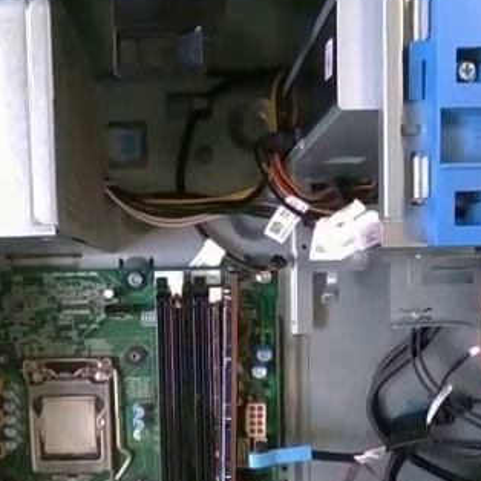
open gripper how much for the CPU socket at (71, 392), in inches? 2.0 inches, roughly.
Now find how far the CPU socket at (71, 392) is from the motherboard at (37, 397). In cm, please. It's about 1.9 centimetres.
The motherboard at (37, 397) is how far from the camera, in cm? That's 34.2 centimetres.
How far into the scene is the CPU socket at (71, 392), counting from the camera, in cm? Around 34.3 centimetres.
